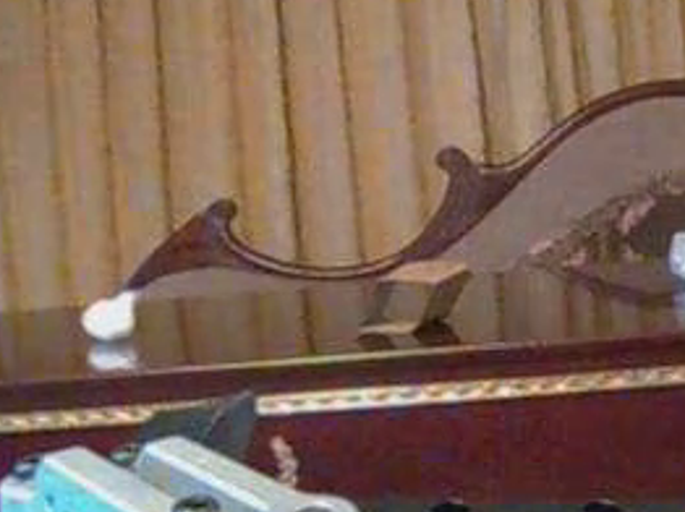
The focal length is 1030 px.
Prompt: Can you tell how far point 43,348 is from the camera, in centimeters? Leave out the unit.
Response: 99.2

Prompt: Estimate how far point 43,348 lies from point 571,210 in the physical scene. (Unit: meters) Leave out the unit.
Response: 1.516

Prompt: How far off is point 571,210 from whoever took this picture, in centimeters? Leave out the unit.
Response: 227.0

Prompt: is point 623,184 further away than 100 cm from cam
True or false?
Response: true

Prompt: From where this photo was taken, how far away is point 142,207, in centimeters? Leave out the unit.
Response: 307.8

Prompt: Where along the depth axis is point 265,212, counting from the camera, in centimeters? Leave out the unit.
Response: 301.8

